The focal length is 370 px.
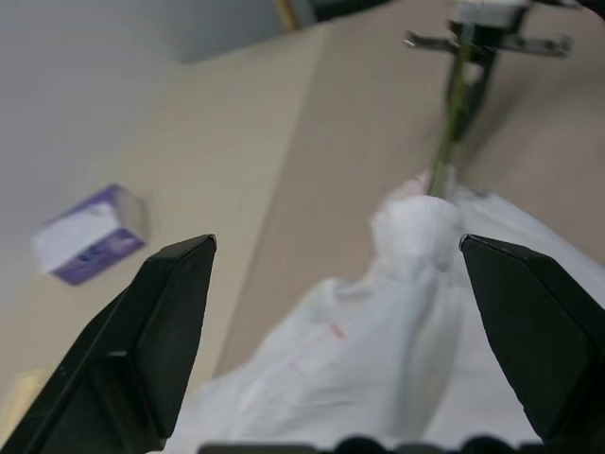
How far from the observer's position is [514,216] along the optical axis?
318 mm

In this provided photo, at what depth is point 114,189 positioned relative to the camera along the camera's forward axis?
50.6cm

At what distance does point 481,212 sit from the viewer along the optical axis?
0.335 m

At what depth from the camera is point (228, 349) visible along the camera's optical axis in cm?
34.4

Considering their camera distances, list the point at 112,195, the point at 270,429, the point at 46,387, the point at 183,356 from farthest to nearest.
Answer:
the point at 112,195 > the point at 270,429 > the point at 183,356 > the point at 46,387

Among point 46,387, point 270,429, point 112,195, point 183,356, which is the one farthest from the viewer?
point 112,195

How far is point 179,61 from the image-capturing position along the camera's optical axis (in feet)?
2.908

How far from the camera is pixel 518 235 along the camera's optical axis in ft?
1.012

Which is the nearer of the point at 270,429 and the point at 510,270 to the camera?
the point at 510,270

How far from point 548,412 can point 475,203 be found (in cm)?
30.1

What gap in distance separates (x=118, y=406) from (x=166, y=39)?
3.156 feet

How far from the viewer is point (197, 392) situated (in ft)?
1.081

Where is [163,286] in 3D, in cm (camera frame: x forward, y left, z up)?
(6.9, 2.6, -1.1)

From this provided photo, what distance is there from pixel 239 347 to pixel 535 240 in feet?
0.887

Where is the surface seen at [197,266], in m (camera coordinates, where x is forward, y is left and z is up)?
(0.088, 0.025, -0.009)

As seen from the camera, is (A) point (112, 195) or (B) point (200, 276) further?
(A) point (112, 195)

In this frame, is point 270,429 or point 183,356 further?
point 270,429

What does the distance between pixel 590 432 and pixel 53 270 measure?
0.543 metres

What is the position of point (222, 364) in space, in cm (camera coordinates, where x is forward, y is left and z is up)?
(33.7, 7.2, -12.6)

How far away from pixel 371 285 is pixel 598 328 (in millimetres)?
270

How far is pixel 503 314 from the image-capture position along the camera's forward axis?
8.4 cm

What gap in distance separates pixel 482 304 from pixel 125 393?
0.272 feet

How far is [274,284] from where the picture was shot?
0.371 meters
